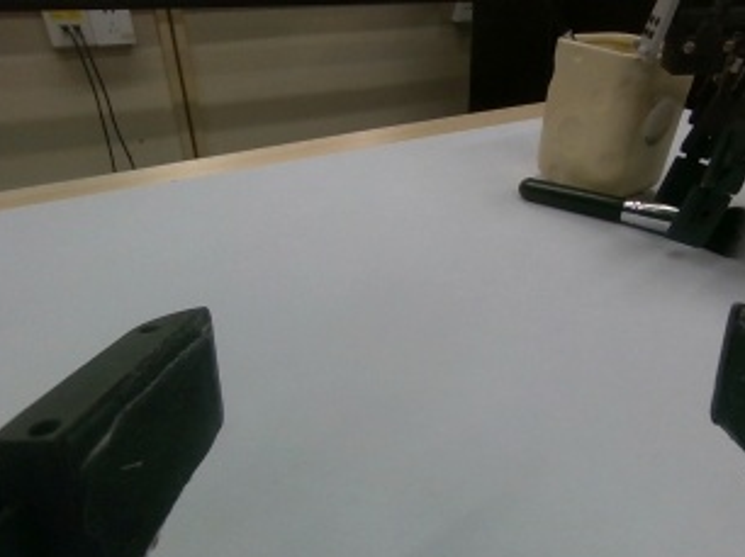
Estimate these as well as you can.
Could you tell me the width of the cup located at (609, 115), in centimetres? 9.8 centimetres.
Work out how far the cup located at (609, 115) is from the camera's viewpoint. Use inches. 14.6 inches.
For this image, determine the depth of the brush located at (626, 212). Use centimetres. 37.5 centimetres.
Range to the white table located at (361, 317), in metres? 0.278 metres.
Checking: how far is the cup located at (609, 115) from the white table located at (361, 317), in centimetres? 23.3 centimetres.
